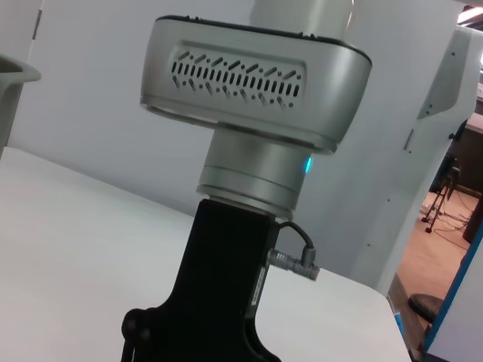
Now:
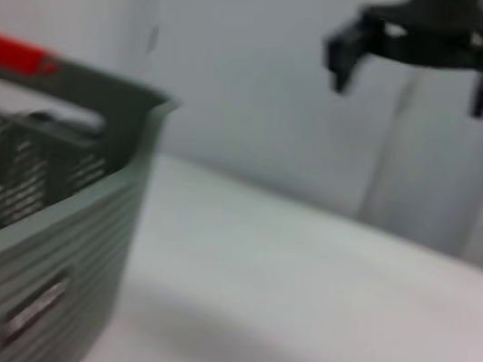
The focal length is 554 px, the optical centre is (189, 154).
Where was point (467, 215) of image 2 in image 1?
[371, 223]
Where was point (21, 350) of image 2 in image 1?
out of view
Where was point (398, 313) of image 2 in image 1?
[307, 329]
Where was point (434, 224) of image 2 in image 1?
[339, 232]
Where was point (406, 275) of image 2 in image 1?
[314, 286]
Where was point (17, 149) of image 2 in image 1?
out of view
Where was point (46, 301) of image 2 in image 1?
out of view
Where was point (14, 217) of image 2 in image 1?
out of view
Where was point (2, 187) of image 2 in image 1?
out of view
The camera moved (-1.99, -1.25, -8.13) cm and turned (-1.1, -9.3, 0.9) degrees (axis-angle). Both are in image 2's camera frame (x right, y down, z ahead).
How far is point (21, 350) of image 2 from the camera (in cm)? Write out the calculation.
Match in image 1: out of view, so can't triangulate
Depth ≈ 28.8 cm
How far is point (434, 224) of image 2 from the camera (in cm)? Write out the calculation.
Match in image 1: (339, 232)
Lens distortion: small
With the camera's turn undone = (339, 232) rotated by (1.1, 9.3, -0.9) degrees = (442, 222)
Parallax in x = 442 - 434 = 8 px, too small to triangulate
Depth ≈ 99.6 cm
